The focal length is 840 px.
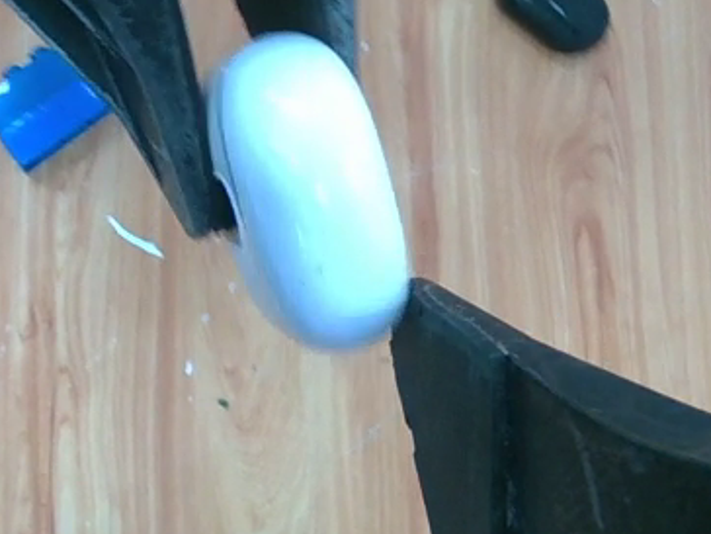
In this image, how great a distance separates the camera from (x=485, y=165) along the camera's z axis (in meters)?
0.478

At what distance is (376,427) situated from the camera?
45.8 cm

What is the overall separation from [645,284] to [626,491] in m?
0.448

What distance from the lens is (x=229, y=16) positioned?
0.426m

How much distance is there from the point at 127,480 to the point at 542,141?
0.939ft

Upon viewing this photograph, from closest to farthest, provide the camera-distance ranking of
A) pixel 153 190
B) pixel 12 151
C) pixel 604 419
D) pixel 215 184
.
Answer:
pixel 604 419
pixel 215 184
pixel 12 151
pixel 153 190

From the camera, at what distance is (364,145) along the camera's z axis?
128 millimetres

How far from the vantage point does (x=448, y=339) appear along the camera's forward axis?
122mm

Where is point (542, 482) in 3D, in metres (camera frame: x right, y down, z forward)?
(0.018, 0.022, 0.095)

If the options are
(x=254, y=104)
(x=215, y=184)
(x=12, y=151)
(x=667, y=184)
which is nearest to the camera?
(x=254, y=104)

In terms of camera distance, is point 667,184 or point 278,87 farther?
point 667,184

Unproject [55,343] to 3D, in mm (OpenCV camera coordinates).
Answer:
(-149, 39, 405)

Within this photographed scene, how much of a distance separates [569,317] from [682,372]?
0.237ft

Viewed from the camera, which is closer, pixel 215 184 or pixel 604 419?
pixel 604 419

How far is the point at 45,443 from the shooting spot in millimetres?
403

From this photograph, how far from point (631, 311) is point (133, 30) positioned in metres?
0.428

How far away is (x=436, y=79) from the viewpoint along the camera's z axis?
469 mm

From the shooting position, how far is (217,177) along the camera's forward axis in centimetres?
14.5

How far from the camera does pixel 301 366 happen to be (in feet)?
1.460

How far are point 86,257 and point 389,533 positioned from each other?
211 millimetres

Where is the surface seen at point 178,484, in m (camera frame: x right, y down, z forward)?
(-0.090, 0.109, 0.425)

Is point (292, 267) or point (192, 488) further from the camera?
point (192, 488)

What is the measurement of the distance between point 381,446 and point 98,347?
0.156 metres
